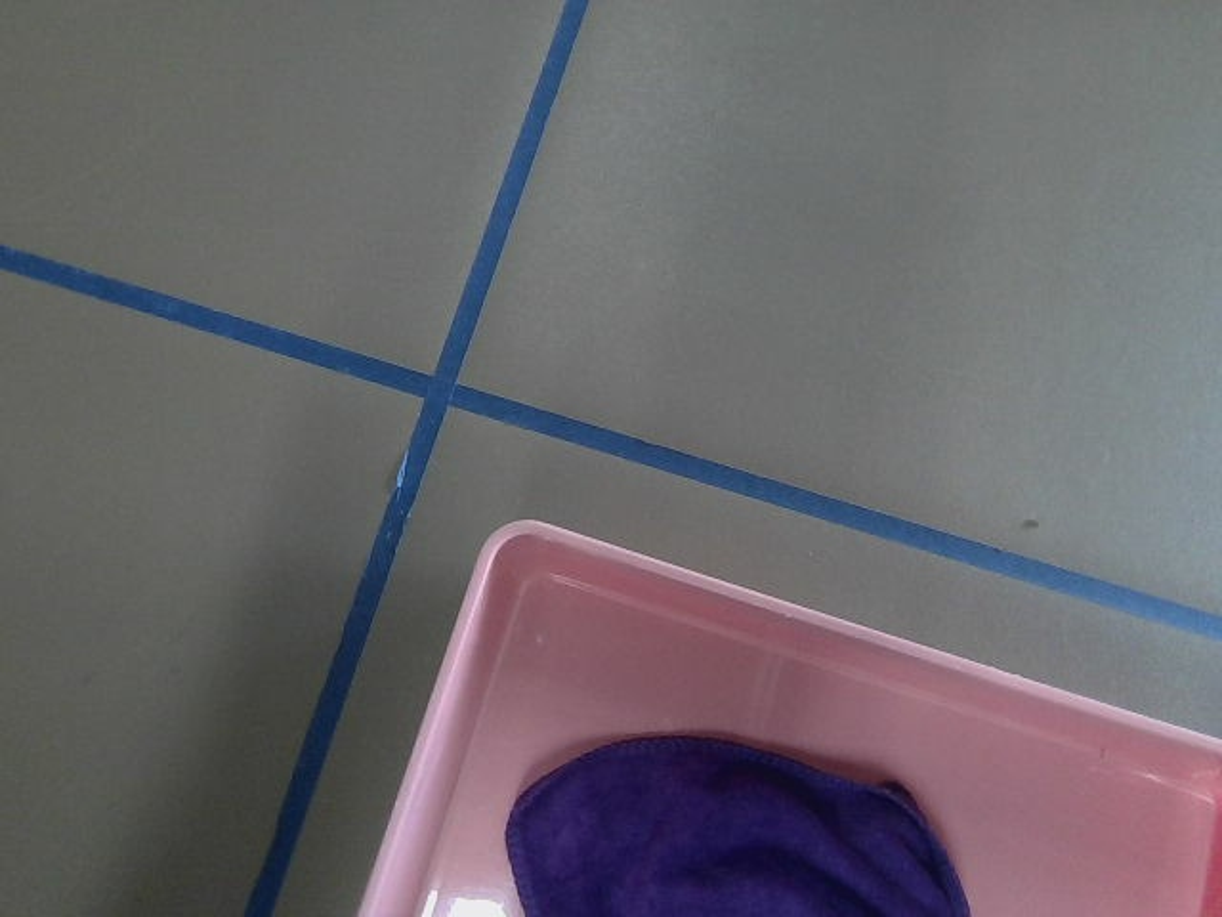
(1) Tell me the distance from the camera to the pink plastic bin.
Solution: Around 362 mm.
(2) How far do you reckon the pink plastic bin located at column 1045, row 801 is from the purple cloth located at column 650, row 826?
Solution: Around 164 mm, point to point.
